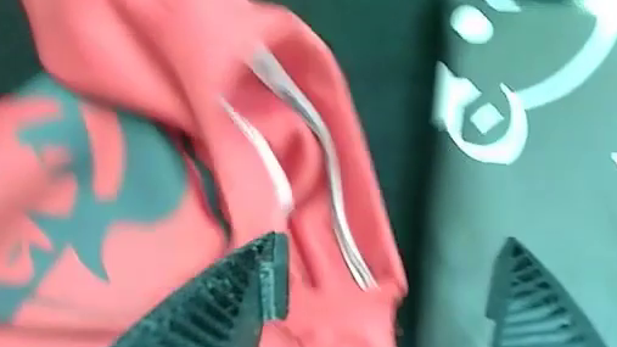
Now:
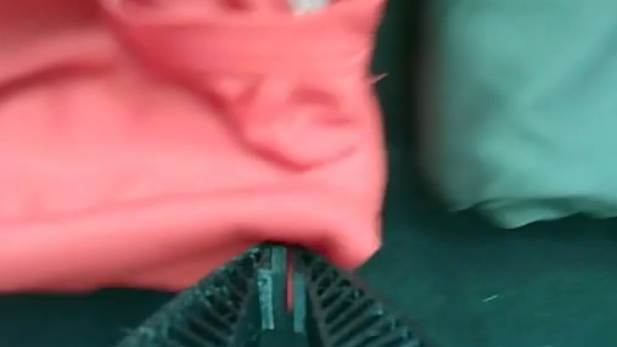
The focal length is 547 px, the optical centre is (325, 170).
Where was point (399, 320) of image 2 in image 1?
on the gripper
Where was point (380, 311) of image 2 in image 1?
on the gripper
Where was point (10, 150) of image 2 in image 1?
out of view
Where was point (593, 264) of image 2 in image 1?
out of view
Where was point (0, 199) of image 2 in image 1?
out of view
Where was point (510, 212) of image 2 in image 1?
out of view
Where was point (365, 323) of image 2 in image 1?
on the gripper
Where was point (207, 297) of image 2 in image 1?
on the gripper
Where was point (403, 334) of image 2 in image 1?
on the gripper
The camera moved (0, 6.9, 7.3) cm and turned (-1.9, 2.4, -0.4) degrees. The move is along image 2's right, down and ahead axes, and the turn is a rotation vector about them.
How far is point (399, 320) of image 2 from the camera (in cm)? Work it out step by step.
Same point in image 1: it moves with the camera, so can't triangulate
Depth ≈ 10.1 cm
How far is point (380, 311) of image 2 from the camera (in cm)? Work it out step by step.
Same point in image 1: it moves with the camera, so can't triangulate
Depth ≈ 10.4 cm
